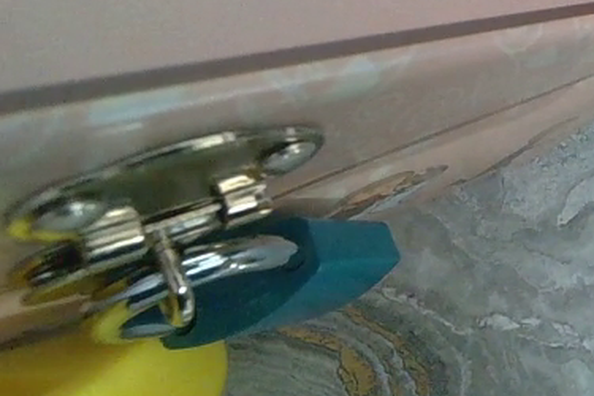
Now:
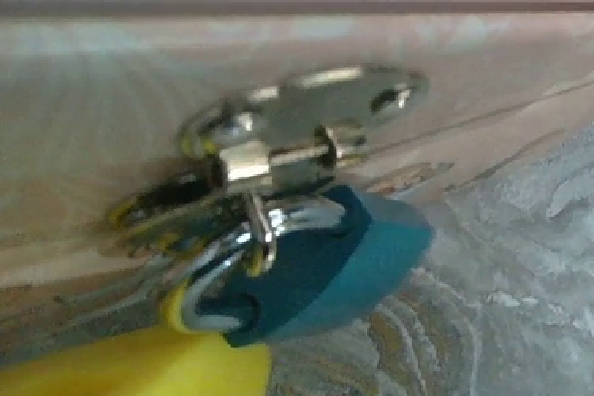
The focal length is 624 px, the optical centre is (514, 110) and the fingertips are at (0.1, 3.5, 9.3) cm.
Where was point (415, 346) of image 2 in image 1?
[392, 382]
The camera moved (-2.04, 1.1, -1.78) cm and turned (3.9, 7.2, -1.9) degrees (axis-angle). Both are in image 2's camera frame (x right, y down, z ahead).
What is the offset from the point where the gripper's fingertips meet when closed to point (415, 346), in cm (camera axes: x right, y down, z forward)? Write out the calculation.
Match in image 1: (392, 382)
Lens distortion: small
With the camera's turn undone = (392, 382) rotated by (-3.9, -7.2, 1.9) degrees = (292, 439)
Shift in x = 292 − 415 = -123 px
Pixels from centre = 292 − 514 = -222 px
Depth = (focal length × move right − pixels from centre × move ahead) ÷ shift = (624 × (-2.04) − (-222) × (-1.78)) ÷ (-123) = (-1272.96 − 395.16) ÷ (-123) = -1668.12 ÷ (-123) = 13.6 cm
Right of the camera = (x − centre x) × depth ÷ focal length = (415 − 514) × 13.6 ÷ 624 = -2.2 cm
Down from the camera = (y − centre y) × depth ÷ focal length = (346 − 110) × 13.6 ÷ 624 = 5.1 cm
Offset = (right, down, depth) − fingertips = (-2.2, 5.1, 13.6) − (0.1, 3.5, 9.3) = (-2.3, 1.6, 4.3) cm
Would closing now pinch that exact spot? no
